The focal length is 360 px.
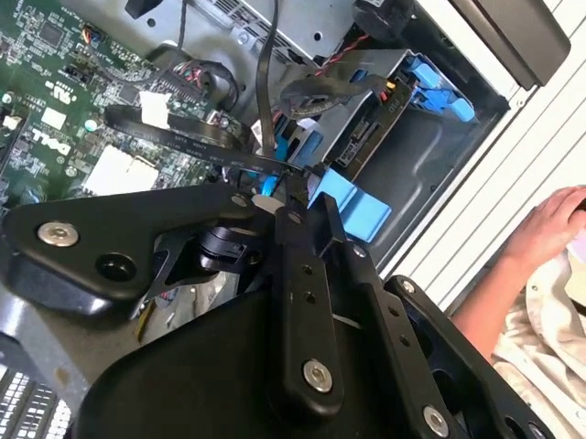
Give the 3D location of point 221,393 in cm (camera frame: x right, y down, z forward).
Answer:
(-1.2, 3.0, 6.1)

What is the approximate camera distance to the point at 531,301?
0.698 metres

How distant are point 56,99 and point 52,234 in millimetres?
251

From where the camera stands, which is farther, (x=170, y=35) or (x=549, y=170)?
(x=549, y=170)

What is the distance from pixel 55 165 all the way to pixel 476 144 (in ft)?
0.984

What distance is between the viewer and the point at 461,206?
438 millimetres

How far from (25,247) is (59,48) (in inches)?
10.05

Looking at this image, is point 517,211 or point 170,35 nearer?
point 170,35

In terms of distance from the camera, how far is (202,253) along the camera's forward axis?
0.342ft

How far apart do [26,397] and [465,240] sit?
48.9cm

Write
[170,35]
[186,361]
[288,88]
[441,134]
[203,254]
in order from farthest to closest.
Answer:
1. [170,35]
2. [441,134]
3. [288,88]
4. [203,254]
5. [186,361]

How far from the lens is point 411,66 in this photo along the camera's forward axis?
18.7 cm

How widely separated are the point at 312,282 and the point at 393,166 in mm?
195

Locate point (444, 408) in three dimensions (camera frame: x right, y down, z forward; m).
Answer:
(0.029, 0.036, 0.069)

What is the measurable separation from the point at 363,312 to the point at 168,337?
0.050 m

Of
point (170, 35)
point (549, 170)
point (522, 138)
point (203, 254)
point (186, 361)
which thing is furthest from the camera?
point (549, 170)

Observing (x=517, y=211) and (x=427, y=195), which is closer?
(x=427, y=195)

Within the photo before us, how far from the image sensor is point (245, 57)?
297 millimetres

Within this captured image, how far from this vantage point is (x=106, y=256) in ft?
0.227

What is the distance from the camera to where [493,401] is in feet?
0.264

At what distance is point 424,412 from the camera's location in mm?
65

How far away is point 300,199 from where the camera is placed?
137 millimetres

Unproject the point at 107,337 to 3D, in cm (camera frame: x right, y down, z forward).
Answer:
(-3.4, 2.2, 6.5)
